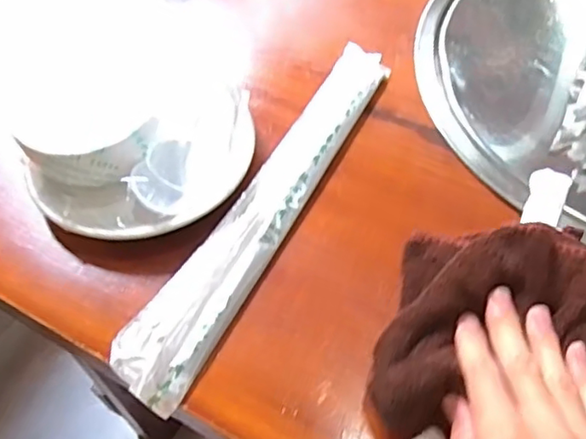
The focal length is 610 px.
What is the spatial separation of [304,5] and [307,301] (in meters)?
0.352

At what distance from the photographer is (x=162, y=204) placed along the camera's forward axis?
0.381 metres

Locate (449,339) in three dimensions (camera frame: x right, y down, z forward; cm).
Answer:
(8.3, 6.4, 32.4)

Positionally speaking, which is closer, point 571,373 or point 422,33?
point 571,373

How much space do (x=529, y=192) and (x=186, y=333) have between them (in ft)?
0.766

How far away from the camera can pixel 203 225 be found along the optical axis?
386mm

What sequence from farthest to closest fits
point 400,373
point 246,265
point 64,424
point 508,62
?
point 64,424
point 508,62
point 246,265
point 400,373

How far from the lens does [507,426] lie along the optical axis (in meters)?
0.263

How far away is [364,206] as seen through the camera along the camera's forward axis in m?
0.397

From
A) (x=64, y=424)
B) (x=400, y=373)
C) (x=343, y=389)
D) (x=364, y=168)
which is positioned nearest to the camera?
(x=400, y=373)

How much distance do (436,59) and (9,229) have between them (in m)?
0.334

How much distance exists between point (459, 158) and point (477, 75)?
0.093 m

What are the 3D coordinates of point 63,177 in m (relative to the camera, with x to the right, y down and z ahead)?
(-0.140, -0.026, 0.373)

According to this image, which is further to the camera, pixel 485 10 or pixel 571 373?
pixel 485 10

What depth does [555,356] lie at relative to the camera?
315 mm

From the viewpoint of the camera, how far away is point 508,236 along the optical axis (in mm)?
345

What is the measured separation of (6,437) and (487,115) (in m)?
1.003

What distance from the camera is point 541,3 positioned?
1.657ft

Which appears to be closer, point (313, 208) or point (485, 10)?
point (313, 208)

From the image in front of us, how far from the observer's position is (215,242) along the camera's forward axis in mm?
379

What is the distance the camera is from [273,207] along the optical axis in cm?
39.2

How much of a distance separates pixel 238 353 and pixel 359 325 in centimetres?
7.2

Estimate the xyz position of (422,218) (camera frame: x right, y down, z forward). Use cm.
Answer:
(8.3, -0.1, 39.2)
